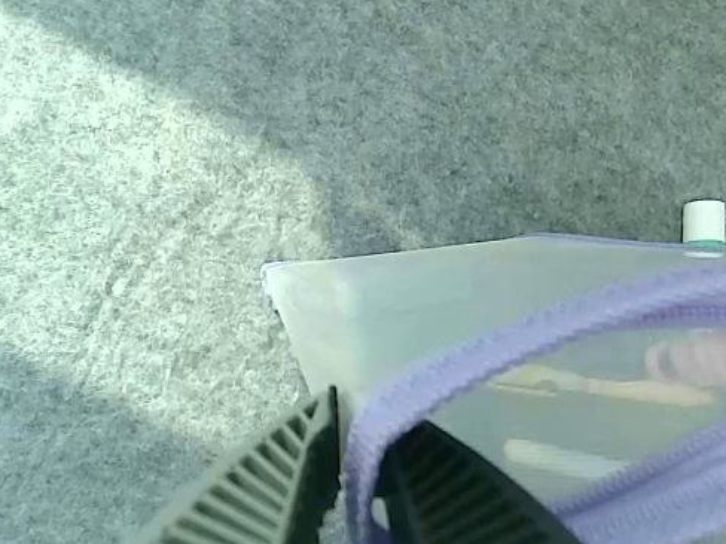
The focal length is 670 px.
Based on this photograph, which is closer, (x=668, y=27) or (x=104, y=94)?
(x=104, y=94)

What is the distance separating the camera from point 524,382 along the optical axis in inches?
11.52

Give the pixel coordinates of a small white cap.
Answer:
[702, 226]

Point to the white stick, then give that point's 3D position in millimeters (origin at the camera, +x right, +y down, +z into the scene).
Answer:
[569, 461], at (90, 83, 286)

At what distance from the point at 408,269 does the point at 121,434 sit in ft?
0.45

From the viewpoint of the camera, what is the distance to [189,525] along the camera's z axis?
0.10 m

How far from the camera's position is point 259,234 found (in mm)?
301

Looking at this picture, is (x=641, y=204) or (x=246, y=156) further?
(x=641, y=204)

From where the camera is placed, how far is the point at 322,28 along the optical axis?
0.32m

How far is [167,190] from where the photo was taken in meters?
0.29

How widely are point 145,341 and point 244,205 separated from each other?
2.82 inches

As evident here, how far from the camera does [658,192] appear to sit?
13.69 inches

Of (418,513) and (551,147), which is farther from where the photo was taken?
(551,147)

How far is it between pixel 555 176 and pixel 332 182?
0.11m

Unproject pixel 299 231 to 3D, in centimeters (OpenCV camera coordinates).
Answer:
(-2.8, -1.8, 30.5)

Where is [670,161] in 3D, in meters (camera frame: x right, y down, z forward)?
(0.163, -0.059, 0.352)

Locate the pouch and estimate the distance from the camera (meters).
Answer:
(411, 315), 0.278 meters

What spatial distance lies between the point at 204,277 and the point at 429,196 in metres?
0.11

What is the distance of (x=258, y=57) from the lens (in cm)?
31.1

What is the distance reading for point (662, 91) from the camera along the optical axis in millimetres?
357
